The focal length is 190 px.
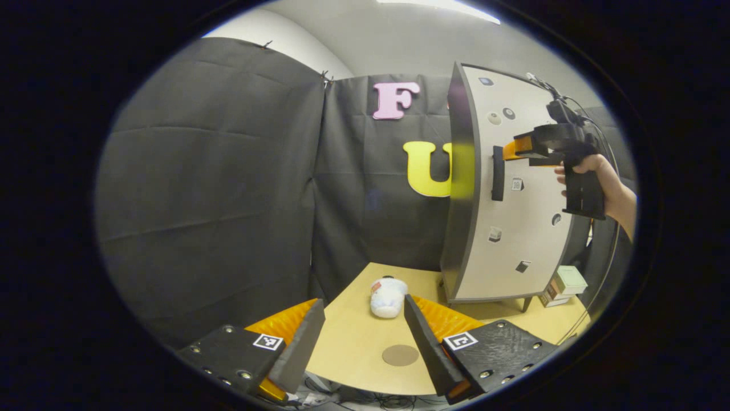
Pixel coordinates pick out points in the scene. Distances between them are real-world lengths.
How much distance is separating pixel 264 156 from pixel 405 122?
0.760 meters

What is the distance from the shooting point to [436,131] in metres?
0.851

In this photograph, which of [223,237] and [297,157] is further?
[297,157]

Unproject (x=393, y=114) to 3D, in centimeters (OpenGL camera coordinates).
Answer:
(16.7, 61.0, -91.2)

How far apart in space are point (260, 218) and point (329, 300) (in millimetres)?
775

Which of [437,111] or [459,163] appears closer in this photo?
[459,163]

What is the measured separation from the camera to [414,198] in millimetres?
889

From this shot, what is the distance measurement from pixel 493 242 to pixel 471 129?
0.334 meters

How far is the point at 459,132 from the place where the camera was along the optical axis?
0.503 m

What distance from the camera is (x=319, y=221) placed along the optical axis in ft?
3.279

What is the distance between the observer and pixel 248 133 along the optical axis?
0.599 meters

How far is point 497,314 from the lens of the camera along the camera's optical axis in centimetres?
43.4

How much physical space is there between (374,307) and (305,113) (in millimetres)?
1125

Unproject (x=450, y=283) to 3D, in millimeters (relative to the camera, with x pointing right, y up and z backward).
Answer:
(274, -273, -488)

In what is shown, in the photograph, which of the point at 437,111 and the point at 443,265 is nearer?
the point at 443,265

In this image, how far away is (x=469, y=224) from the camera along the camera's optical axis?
0.411 metres

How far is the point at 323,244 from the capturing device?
39.89 inches

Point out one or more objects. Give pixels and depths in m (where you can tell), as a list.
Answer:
- cabinet [514, 228]: 0.345 m
- wooden table [353, 342]: 0.401 m
- round brown coaster [400, 355]
- handle [497, 173]: 0.317 m
